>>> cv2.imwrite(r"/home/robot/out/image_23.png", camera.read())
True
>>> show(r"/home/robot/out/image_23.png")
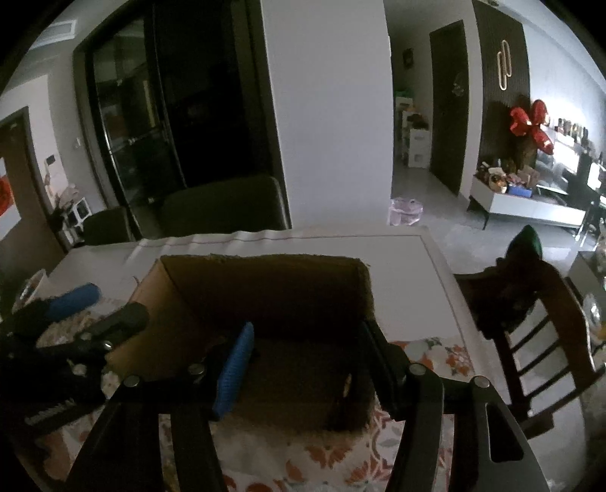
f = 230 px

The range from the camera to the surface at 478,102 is 133 centimeters.
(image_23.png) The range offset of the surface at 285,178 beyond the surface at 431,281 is 86 centimeters.
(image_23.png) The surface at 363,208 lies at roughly 132 centimeters from the camera.
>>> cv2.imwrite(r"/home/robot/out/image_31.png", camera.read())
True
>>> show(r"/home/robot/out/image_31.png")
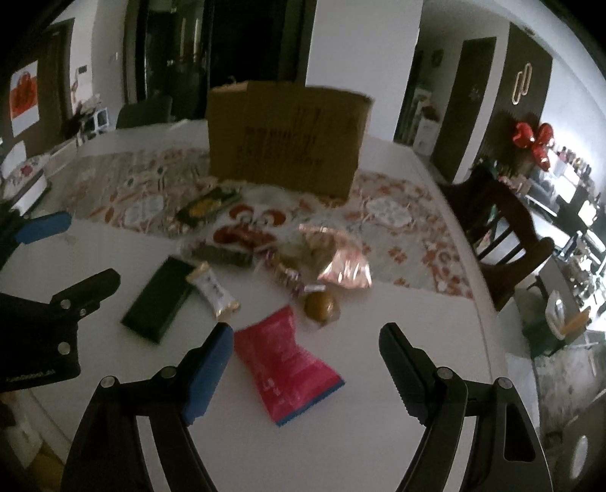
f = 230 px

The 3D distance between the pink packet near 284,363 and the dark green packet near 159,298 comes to 13 centimeters.
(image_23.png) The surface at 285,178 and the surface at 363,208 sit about 48 centimeters from each other.
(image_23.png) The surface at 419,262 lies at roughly 40 centimeters from the camera.
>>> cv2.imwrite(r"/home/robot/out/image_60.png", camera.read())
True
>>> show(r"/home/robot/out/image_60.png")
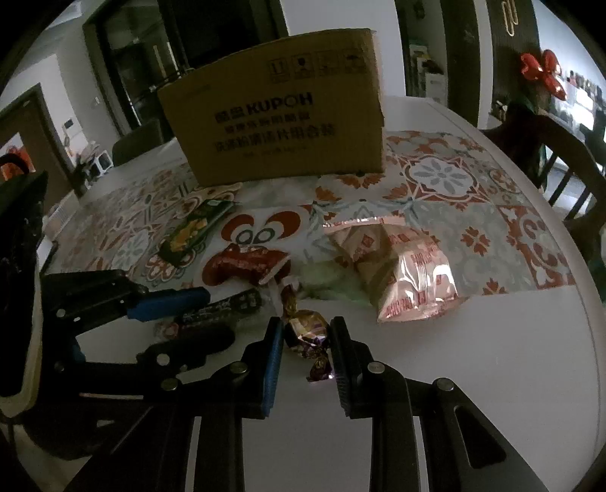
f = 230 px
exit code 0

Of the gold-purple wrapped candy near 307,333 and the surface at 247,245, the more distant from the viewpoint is the surface at 247,245.
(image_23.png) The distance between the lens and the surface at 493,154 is 153 centimeters.
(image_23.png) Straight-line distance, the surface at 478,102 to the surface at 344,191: 174 centimeters.
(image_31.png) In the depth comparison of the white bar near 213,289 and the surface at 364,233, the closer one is the white bar near 213,289.
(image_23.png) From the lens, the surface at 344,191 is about 126 centimeters away.
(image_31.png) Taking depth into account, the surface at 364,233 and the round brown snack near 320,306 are 14 centimeters apart.
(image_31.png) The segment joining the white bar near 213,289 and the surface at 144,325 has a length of 7 centimeters.
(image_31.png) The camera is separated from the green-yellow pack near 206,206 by 28 centimeters.
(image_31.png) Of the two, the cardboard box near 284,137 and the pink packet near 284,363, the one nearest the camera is the pink packet.
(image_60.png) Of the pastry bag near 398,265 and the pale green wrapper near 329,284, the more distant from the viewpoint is the pale green wrapper.
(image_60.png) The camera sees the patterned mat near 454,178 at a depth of 20 centimeters.
